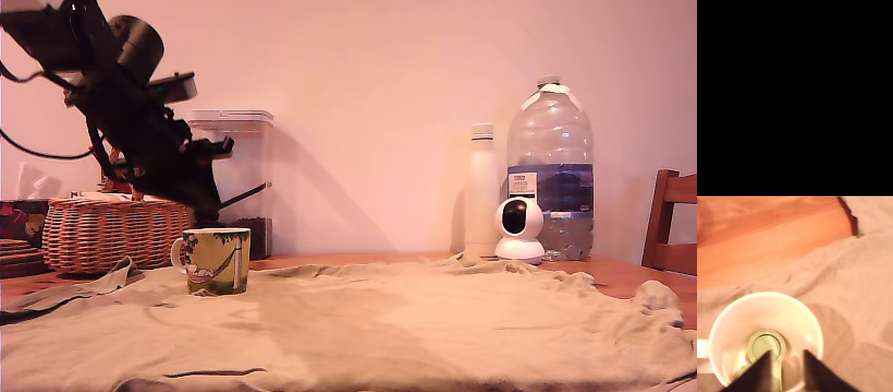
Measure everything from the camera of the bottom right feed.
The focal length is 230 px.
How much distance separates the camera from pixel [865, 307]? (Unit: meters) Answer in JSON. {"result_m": 0.281}
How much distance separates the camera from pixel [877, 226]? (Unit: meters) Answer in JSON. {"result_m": 0.348}
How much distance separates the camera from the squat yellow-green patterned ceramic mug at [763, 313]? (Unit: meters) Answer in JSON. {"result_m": 0.194}
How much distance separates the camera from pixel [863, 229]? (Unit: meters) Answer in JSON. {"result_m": 0.338}
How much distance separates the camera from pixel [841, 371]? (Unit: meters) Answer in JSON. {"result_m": 0.237}
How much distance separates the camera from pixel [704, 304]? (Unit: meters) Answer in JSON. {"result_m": 0.251}
